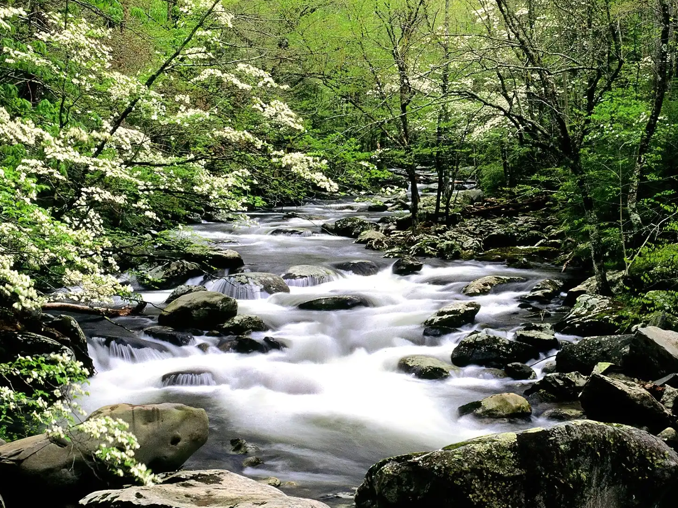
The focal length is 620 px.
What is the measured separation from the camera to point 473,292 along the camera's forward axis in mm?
14063

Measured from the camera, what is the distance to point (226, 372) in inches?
399

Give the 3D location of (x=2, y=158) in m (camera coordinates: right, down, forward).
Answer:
(-4.22, -1.19, 7.68)

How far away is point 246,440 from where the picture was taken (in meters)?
8.06

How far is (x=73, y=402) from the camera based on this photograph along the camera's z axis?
7.89 meters

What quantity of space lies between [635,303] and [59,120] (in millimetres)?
9351

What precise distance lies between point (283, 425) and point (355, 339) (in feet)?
11.1

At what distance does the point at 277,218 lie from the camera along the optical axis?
2392cm

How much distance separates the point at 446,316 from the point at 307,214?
1357cm

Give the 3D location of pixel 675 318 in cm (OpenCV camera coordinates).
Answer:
(521, 100, 989)

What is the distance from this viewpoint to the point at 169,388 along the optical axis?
31.4 feet

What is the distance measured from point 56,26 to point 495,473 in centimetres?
845

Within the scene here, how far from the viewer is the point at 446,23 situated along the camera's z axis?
1964 cm

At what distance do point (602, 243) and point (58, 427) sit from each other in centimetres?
1051

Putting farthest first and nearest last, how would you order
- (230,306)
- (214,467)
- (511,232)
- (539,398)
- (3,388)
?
(511,232) > (230,306) > (539,398) > (214,467) > (3,388)

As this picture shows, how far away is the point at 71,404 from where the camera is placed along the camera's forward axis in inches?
190

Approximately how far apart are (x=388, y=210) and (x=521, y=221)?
6.49 m

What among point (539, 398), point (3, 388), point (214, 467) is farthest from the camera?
point (539, 398)

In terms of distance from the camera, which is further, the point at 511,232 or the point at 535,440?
the point at 511,232

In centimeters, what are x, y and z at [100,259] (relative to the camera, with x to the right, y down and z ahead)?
(-231, 5, 596)

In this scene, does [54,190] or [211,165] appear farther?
[211,165]

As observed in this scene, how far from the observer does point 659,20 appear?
11.8 metres

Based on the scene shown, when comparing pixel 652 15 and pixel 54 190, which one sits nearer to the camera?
pixel 54 190
